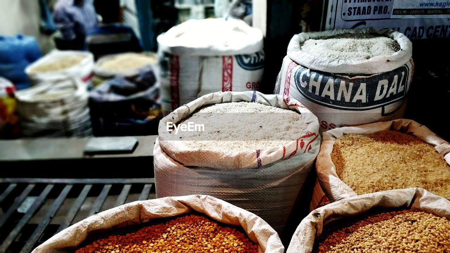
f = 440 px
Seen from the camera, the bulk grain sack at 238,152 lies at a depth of 112.4 cm.
